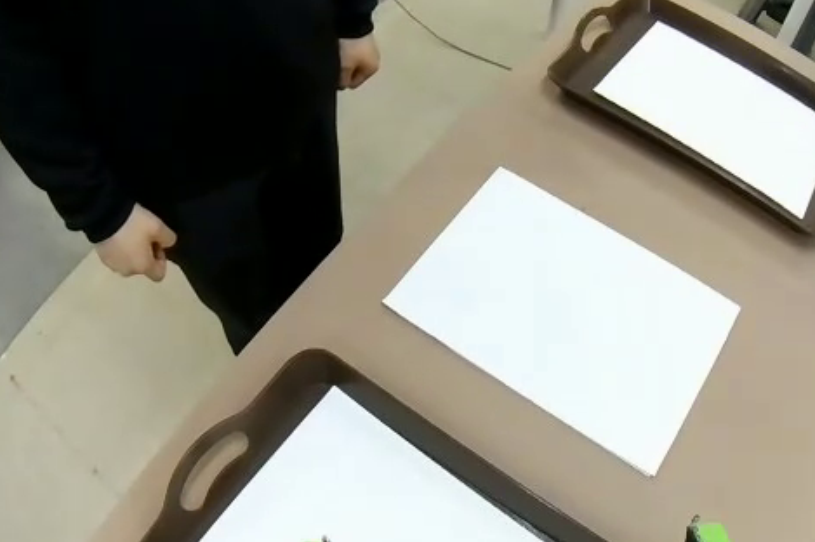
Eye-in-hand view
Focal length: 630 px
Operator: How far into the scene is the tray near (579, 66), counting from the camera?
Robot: 734 millimetres.
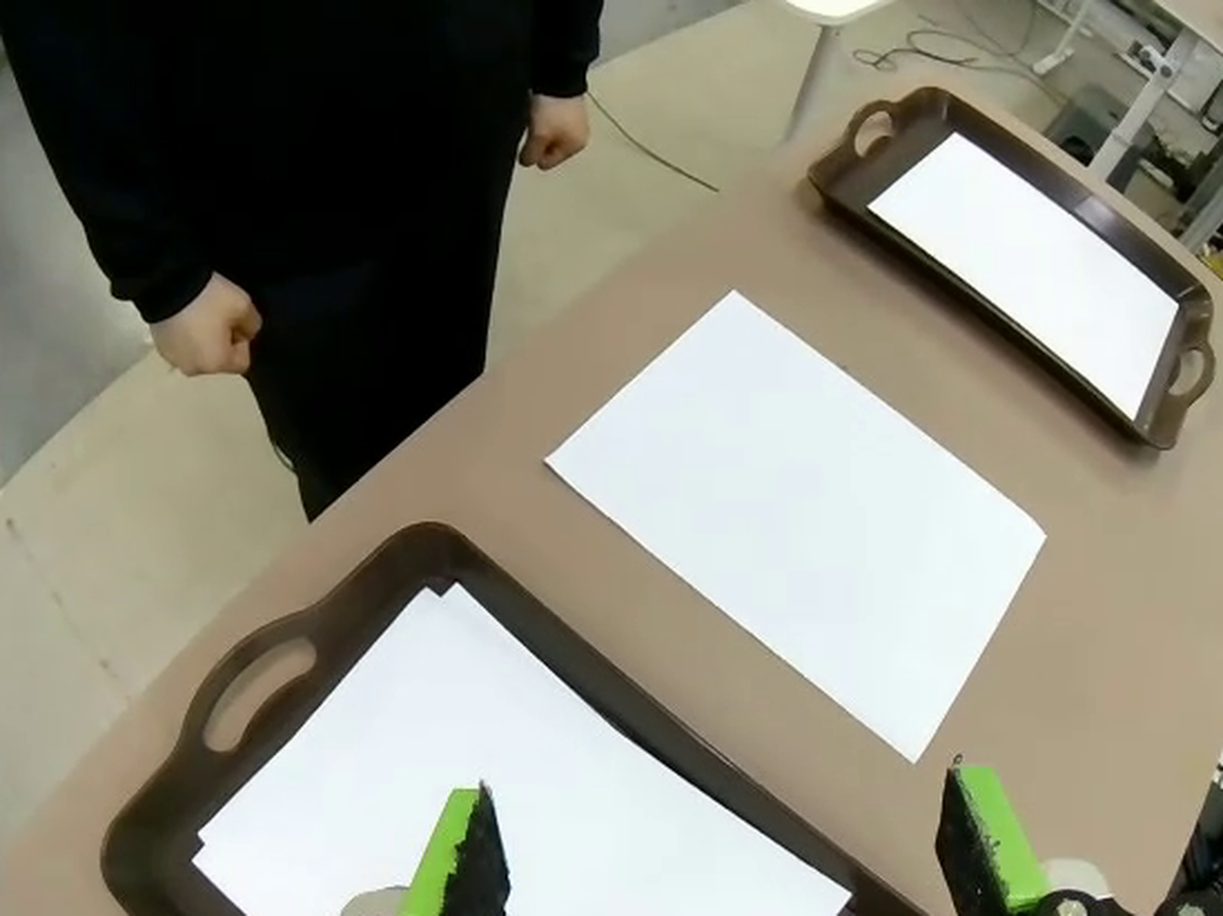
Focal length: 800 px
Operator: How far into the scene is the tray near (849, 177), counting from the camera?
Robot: 667 millimetres.
